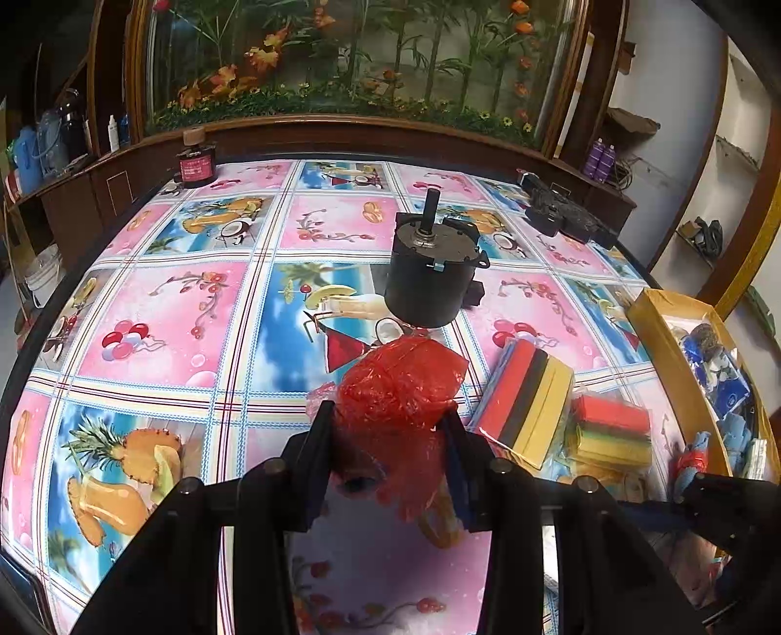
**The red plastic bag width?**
0.036 m.

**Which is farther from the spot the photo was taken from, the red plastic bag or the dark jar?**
The dark jar.

